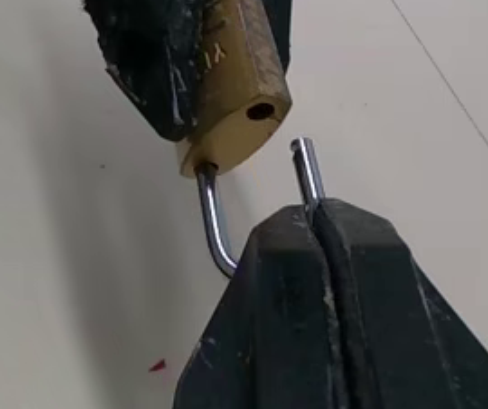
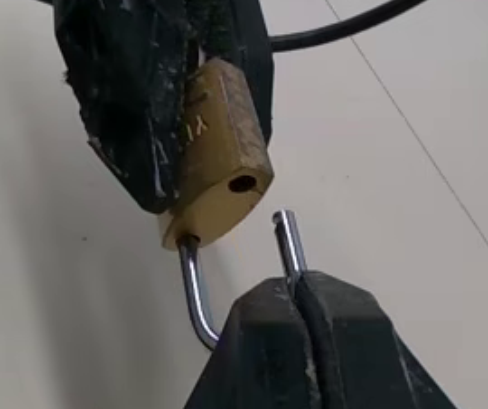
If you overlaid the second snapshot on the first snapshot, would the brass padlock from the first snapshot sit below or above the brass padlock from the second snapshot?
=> above
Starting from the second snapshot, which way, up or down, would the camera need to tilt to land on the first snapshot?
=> down
